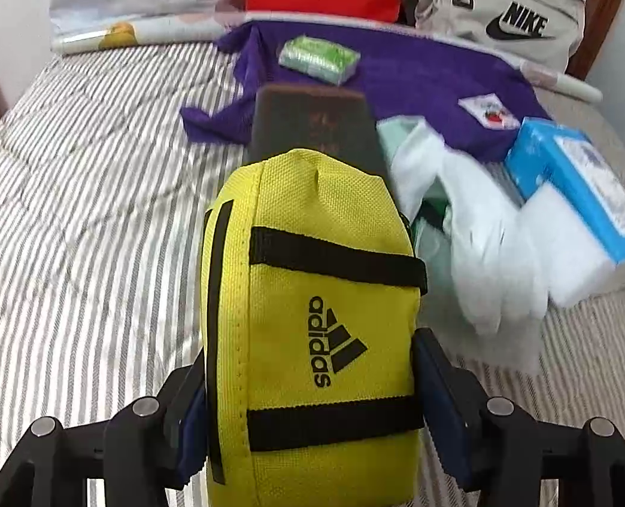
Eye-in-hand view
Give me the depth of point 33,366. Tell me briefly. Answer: Measured from the camera, point 33,366 is 15.9cm away.
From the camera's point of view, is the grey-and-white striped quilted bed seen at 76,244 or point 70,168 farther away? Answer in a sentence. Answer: Measured from the camera, the farther of point 70,168 and the grey-and-white striped quilted bed seen at 76,244 is point 70,168.
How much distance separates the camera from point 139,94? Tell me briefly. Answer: In camera coordinates, point 139,94 has a depth of 31.3cm.
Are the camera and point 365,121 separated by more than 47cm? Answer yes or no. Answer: No
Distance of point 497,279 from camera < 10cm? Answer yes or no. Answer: No
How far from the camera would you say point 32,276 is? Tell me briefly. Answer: In this image, the depth of point 32,276 is roughly 19.0cm.
